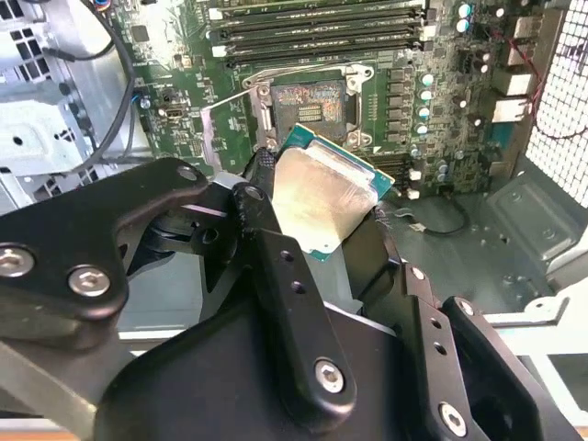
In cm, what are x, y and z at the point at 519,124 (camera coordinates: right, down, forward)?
(17.6, -7.3, 28.0)

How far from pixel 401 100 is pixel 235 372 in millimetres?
273

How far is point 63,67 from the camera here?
0.295m

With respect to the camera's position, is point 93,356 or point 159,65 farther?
point 159,65

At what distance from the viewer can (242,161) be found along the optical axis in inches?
12.93

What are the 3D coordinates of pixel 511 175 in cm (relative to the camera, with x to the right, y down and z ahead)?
(18.0, -3.6, 29.7)

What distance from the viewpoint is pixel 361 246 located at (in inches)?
5.63

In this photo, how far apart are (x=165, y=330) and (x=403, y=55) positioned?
26.0 cm

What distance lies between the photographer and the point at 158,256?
0.097 metres

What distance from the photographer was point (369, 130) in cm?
30.8

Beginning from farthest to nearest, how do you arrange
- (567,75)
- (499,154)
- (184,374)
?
(499,154) → (567,75) → (184,374)

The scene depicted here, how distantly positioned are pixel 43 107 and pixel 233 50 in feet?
0.436

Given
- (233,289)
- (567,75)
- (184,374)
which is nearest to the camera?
(184,374)

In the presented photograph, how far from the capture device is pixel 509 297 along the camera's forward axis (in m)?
0.236

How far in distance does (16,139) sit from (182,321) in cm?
15.8

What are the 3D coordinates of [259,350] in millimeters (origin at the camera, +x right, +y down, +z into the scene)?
(-6, 25, 69)

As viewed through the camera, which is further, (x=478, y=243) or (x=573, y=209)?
(x=478, y=243)

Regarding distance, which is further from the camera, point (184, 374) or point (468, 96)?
point (468, 96)

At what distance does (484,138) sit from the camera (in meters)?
0.310

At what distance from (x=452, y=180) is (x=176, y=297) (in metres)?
0.259

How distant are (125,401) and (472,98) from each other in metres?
0.317

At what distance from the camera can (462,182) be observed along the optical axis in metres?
0.336

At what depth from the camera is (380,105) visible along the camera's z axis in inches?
11.65
